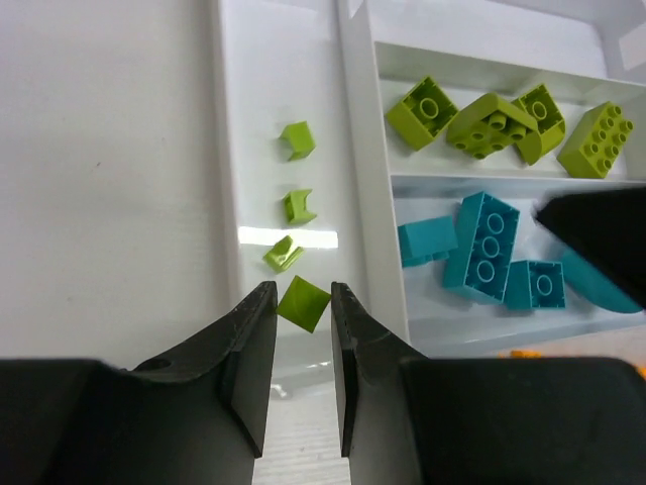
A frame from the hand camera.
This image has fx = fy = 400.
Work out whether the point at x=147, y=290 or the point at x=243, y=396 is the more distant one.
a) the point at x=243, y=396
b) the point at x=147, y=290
b)
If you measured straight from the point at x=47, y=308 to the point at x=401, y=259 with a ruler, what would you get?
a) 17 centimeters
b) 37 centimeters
a)
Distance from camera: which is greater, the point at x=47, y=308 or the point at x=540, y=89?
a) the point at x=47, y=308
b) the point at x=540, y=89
b)
